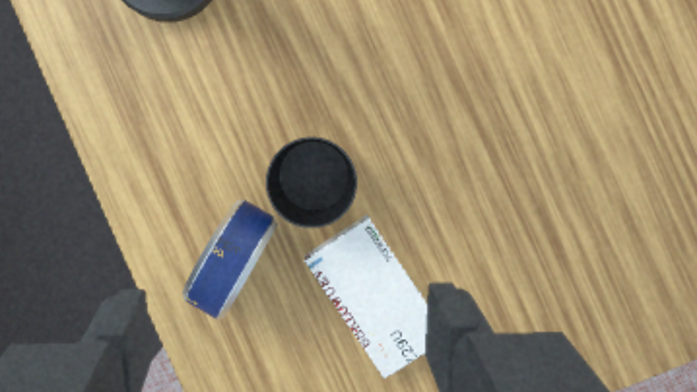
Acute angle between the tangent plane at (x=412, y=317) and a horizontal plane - 0 degrees
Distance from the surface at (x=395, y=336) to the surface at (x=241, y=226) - 6.0in
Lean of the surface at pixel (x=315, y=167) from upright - 90 degrees
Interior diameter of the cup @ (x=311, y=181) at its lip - 2.3in
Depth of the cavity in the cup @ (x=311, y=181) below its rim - 2.7in
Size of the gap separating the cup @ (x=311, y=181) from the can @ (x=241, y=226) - 0.3in
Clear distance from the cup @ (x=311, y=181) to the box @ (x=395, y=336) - 0.7in
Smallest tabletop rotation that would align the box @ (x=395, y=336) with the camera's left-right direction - 56 degrees
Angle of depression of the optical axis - 84 degrees
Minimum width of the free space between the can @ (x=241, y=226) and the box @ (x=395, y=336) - 1.2in
